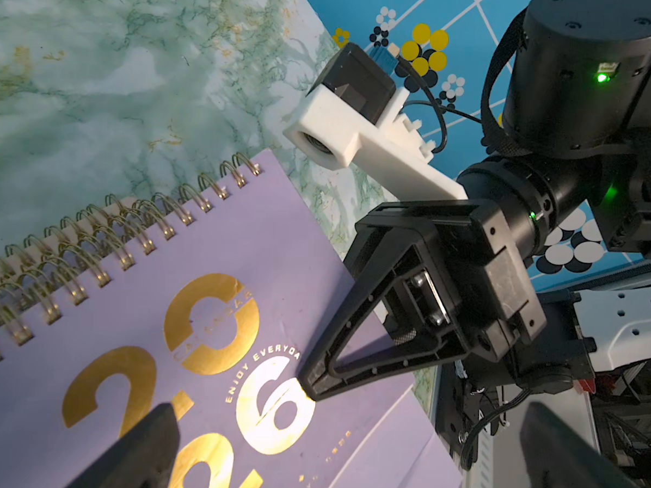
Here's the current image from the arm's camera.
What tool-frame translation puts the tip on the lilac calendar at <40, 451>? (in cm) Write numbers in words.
ten centimetres to the left, then three centimetres down, then one centimetre forward
